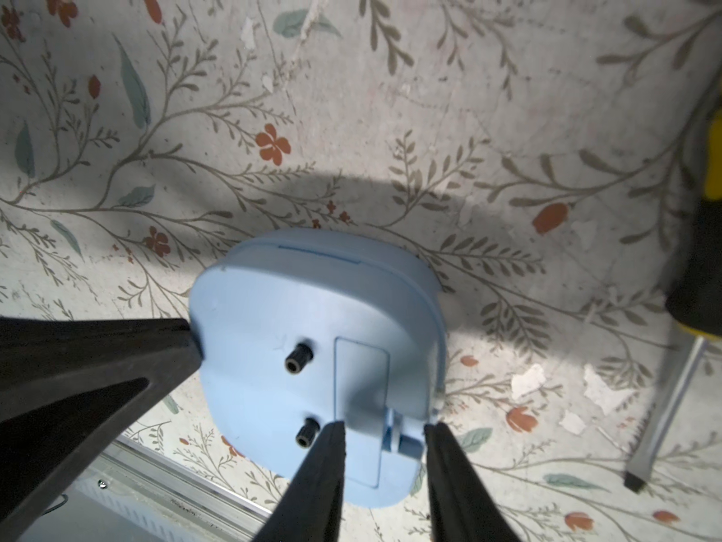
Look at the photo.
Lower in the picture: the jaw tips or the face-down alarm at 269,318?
The jaw tips are lower in the picture.
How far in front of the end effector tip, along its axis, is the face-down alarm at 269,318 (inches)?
Measured along the approach axis, the fingertips are short of the face-down alarm at 269,318 by 0.8 in.
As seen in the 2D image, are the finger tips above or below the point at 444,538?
The finger tips appear above the point at 444,538 in the 2D image.
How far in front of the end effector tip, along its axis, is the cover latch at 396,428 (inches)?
Measured along the approach axis, the fingertips are short of the cover latch at 396,428 by 0.3 in.
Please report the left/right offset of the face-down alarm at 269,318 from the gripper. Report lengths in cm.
Relative to the jaws, the side-to-side position of the face-down alarm at 269,318 is 4.0 cm left.
